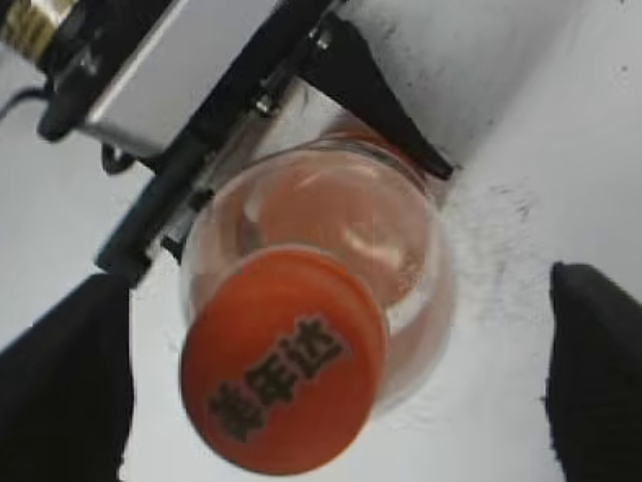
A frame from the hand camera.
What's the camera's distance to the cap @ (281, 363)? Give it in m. Roughly 0.111 m from the viewpoint.
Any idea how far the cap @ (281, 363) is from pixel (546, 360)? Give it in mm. I get 266 mm.
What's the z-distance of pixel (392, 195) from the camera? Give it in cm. The depth is 16.1 cm.
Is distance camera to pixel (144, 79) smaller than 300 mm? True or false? true
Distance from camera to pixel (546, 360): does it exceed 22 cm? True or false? true
